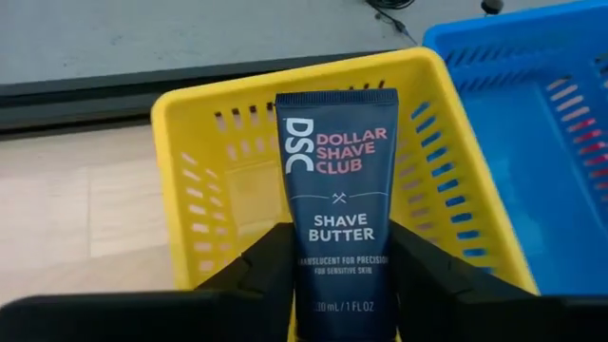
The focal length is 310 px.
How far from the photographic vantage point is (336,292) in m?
0.08

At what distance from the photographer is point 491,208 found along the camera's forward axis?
0.364 ft

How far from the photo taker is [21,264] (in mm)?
143

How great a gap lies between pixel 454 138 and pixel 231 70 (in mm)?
117

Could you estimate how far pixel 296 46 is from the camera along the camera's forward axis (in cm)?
18.5

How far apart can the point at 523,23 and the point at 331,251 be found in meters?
0.14

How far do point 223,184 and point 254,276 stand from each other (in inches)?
3.72

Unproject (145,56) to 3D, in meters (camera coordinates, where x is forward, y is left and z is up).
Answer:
(0.172, 0.090, 0.067)

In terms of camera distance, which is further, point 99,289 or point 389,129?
point 99,289

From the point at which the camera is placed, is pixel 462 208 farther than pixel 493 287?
Yes

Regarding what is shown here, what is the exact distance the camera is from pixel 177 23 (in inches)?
7.15

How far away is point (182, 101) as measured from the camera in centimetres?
11.2

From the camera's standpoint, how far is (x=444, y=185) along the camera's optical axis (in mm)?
135

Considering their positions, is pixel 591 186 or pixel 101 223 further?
pixel 591 186

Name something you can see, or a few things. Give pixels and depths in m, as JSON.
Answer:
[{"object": "navy tube", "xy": [334, 199], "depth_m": 0.085}]

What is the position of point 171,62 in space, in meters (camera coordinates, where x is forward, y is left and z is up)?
(0.173, 0.076, 0.064)

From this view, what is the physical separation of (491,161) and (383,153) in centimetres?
12.2

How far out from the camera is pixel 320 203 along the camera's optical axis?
85 millimetres
